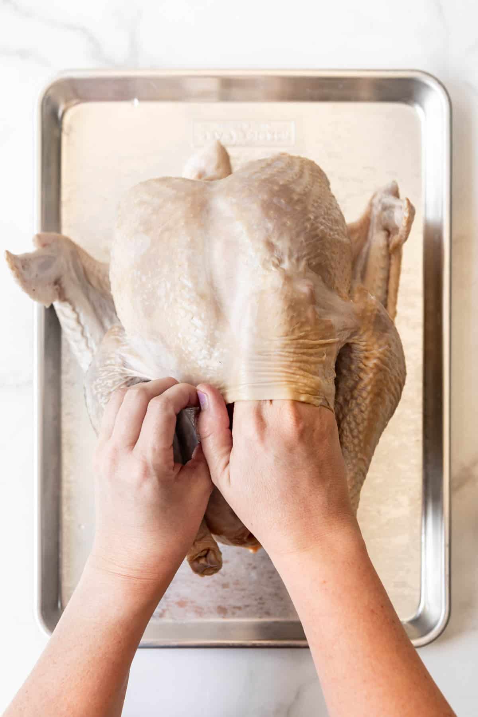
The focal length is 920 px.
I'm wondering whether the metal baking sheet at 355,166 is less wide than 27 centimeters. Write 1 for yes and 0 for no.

0

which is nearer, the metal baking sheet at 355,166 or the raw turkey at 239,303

raw turkey

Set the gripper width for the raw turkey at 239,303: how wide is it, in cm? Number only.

26.6

